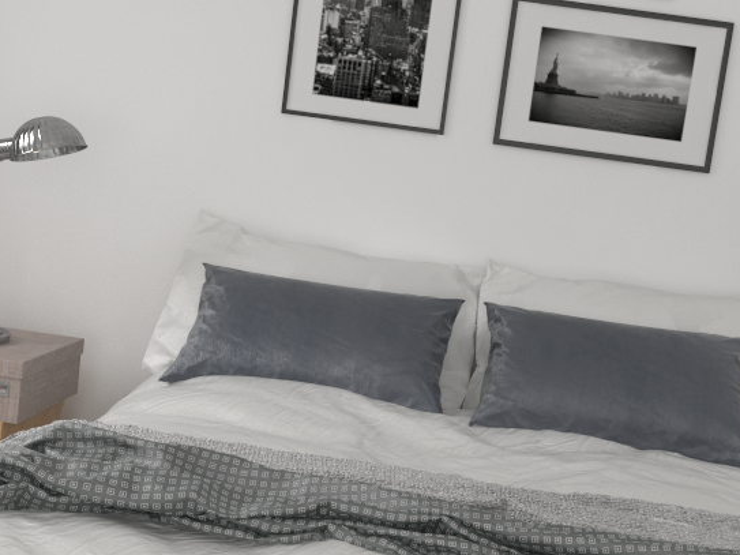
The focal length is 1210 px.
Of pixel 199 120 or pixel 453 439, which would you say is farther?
pixel 199 120

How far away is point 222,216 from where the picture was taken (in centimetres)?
415

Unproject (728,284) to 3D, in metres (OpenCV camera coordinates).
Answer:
(1.20, 0.02, 3.98)

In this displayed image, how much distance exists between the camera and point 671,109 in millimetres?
3950

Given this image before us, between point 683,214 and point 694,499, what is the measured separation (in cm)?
141

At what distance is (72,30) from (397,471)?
218cm

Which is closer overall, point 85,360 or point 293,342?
point 293,342

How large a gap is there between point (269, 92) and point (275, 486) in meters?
1.93

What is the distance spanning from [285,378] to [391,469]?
821mm

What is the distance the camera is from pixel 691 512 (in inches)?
104

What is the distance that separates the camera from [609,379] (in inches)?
134

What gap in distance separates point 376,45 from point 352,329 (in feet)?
3.45

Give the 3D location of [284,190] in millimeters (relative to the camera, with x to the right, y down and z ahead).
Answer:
(-287, -291, 4117)

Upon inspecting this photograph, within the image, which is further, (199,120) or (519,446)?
(199,120)

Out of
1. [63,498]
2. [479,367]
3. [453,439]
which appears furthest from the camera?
[479,367]

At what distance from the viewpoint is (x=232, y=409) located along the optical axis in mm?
3228

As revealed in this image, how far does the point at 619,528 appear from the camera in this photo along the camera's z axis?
2.49 meters

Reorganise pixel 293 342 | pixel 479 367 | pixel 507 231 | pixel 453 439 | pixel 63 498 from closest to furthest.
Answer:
pixel 63 498 → pixel 453 439 → pixel 293 342 → pixel 479 367 → pixel 507 231

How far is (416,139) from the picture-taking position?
4.06 meters

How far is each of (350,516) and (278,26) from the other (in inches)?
86.0

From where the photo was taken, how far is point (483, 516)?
242cm

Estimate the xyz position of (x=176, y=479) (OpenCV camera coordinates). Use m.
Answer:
(-0.37, 0.39, 2.32)

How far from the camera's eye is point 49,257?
4224mm
